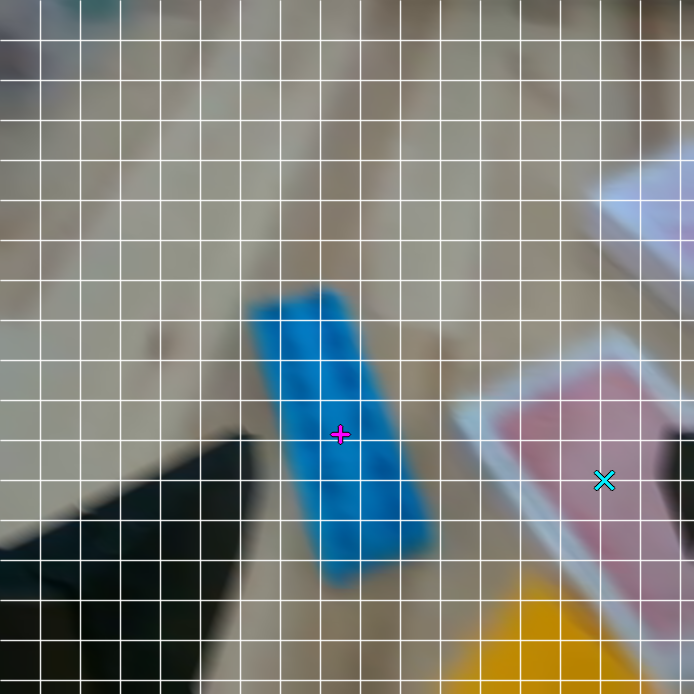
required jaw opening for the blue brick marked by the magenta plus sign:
3 centimetres.
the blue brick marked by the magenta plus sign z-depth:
19 centimetres.
